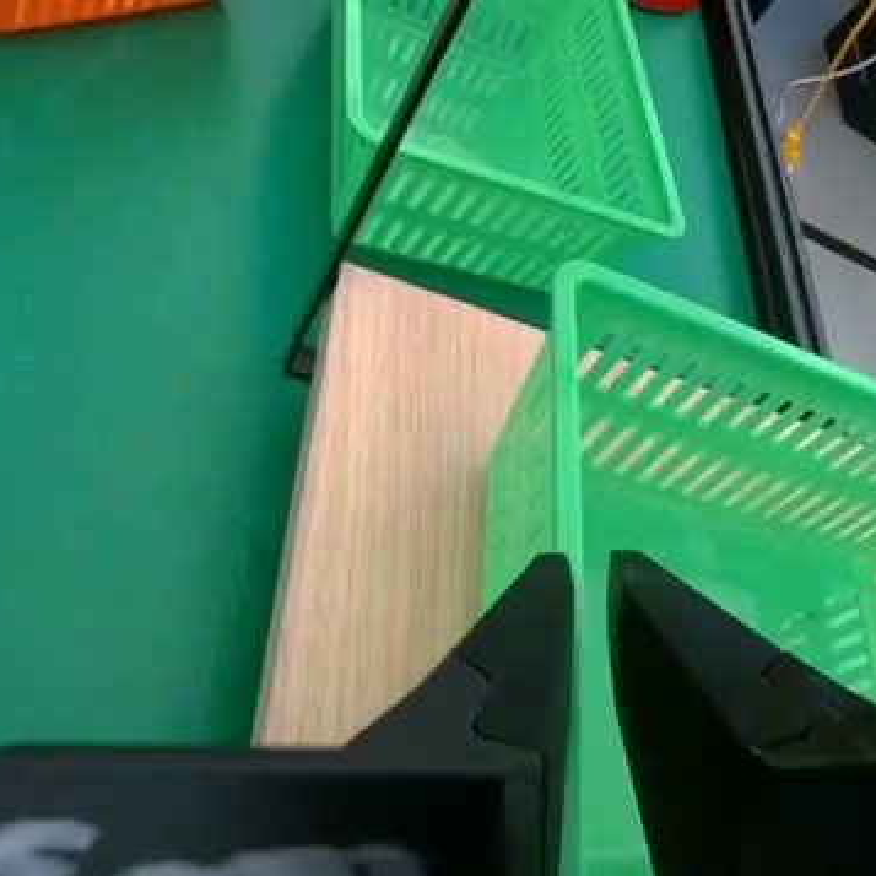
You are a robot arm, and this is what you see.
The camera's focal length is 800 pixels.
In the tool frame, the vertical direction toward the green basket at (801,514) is down.
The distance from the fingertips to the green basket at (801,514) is 4.9 inches.
